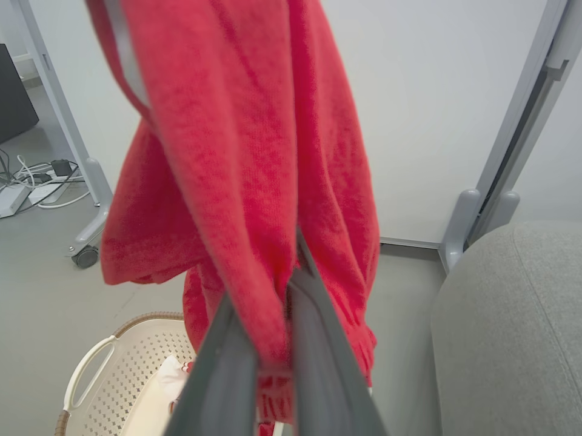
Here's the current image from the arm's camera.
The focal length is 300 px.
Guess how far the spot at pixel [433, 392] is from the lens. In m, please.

0.55 m

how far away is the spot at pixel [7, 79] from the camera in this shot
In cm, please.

139 cm

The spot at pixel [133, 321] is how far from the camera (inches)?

19 in

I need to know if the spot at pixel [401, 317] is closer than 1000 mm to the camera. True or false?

True

